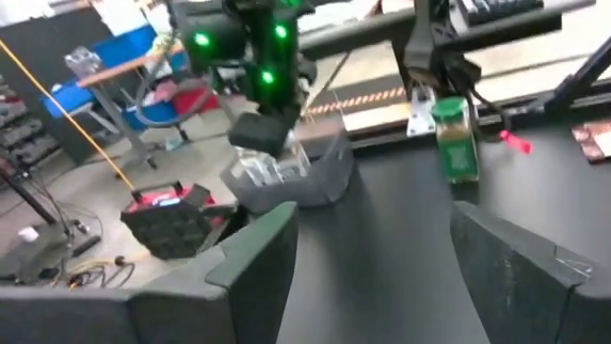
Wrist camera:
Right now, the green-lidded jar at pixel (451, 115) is 13.1 inches from the gripper tips.
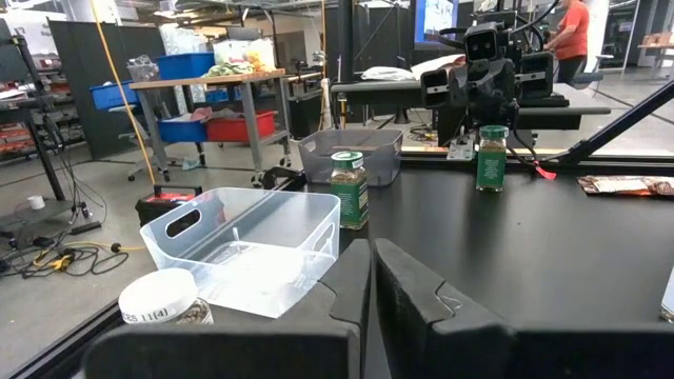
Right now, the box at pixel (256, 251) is 15.0 inches from the gripper tips.
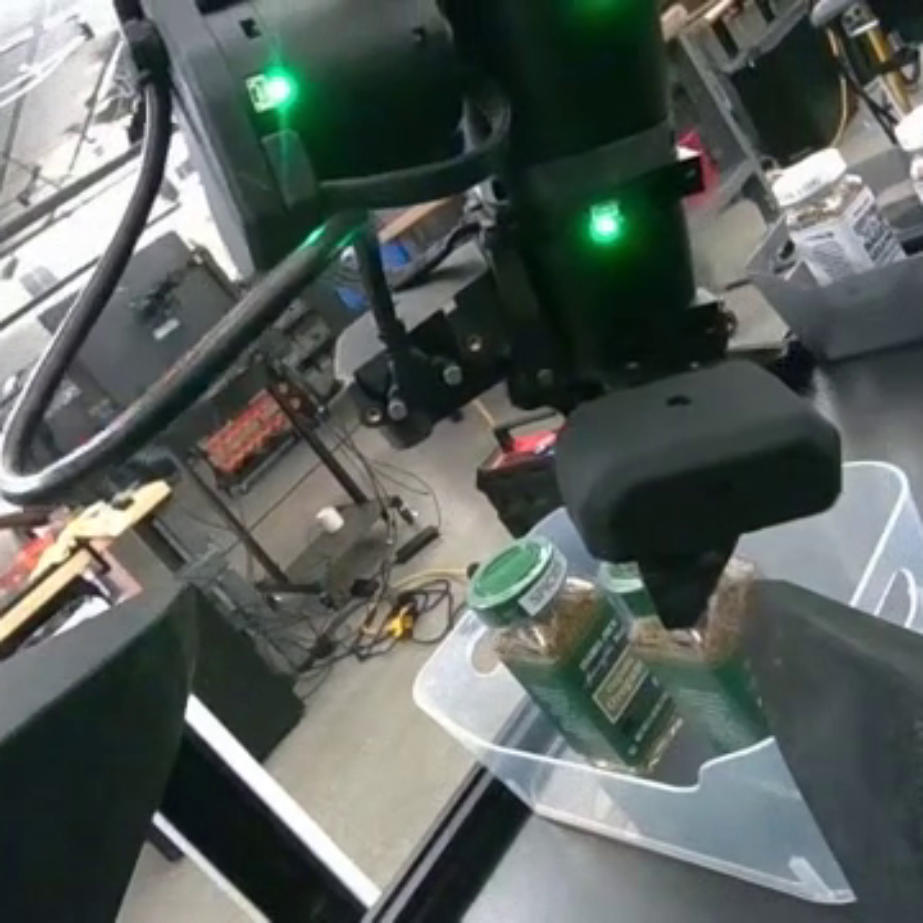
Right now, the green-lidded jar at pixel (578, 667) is 9.8 inches from the gripper tips.
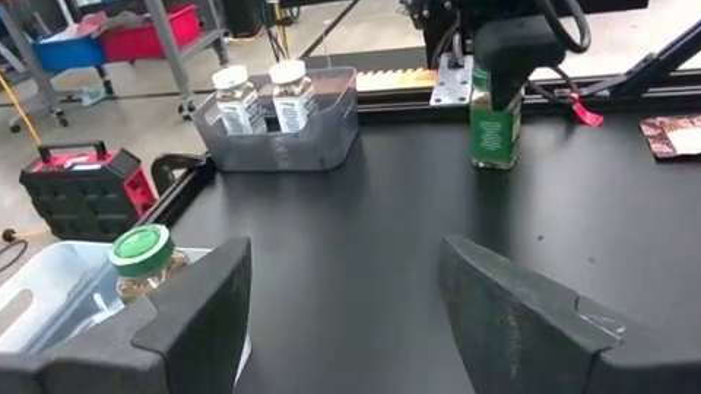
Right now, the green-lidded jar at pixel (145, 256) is 9.6 inches from the gripper tips.
